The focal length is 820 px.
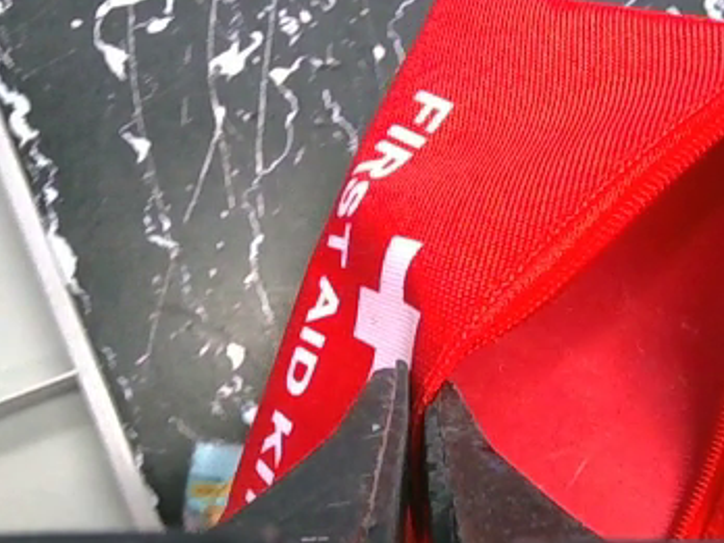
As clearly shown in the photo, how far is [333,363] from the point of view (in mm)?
168

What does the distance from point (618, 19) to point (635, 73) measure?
2.3 centimetres

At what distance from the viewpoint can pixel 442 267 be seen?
0.481 feet

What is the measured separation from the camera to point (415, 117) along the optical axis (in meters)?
0.19

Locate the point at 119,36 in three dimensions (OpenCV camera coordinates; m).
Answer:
(-0.088, -0.086, 0.307)

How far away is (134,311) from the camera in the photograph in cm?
29.3

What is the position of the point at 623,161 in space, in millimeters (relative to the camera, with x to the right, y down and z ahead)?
(46, -19, 141)

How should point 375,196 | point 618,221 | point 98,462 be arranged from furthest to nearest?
point 98,462
point 375,196
point 618,221

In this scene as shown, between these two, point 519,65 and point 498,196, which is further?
point 519,65

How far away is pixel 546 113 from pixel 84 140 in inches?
7.58

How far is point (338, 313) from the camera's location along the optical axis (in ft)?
0.56

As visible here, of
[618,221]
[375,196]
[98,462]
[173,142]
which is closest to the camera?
[618,221]

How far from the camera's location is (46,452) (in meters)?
0.28

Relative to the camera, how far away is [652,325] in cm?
17.8

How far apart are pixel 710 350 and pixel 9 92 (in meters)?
0.25

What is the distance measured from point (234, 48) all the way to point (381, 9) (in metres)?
0.06

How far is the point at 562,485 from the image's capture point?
0.18 metres

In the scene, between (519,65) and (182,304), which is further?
(182,304)

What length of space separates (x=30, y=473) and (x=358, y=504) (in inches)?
8.87

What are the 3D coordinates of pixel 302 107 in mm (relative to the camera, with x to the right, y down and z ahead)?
(-22, -62, 311)

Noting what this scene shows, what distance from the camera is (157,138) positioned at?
0.994 feet

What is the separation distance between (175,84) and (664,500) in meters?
0.22

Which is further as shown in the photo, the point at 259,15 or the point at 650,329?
the point at 259,15
